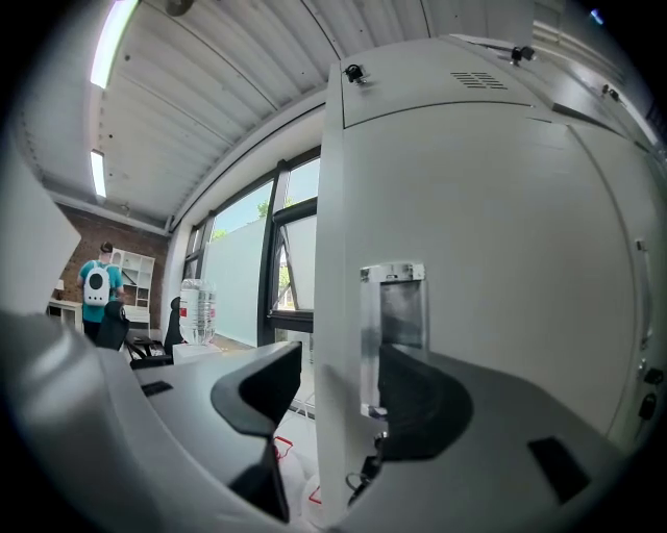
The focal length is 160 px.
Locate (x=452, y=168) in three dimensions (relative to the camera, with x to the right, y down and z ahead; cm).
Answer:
(9.2, -7.8, 9.6)

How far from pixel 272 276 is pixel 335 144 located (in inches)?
46.15

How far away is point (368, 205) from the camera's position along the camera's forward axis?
12.4cm

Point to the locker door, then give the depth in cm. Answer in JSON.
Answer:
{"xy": [480, 250], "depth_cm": 8.1}

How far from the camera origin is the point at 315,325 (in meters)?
0.126

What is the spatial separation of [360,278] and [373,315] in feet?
0.095

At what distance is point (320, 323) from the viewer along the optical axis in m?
0.124

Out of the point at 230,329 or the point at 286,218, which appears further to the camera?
the point at 230,329

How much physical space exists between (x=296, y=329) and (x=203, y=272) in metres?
1.997

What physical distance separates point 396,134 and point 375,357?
0.654 ft

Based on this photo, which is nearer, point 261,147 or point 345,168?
point 345,168

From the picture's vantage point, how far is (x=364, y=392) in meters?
0.096

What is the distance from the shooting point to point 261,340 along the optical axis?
1.072 metres

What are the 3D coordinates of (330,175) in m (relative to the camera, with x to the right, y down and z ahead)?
(-0.006, -0.096, 0.151)

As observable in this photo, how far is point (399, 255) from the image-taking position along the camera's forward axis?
0.106m

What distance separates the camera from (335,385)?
10.7cm

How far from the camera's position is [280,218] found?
123.2 cm
